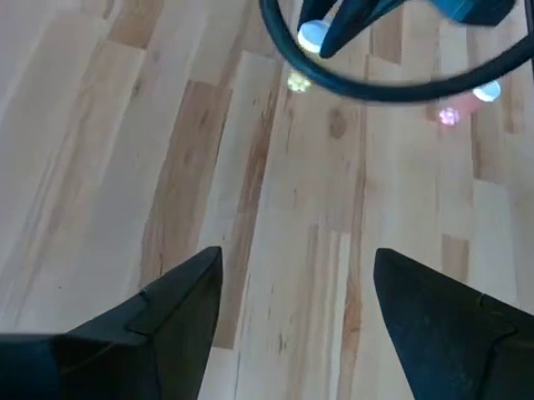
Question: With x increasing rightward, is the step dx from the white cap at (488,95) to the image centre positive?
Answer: No.

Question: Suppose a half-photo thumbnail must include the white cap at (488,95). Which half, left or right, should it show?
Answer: Right.

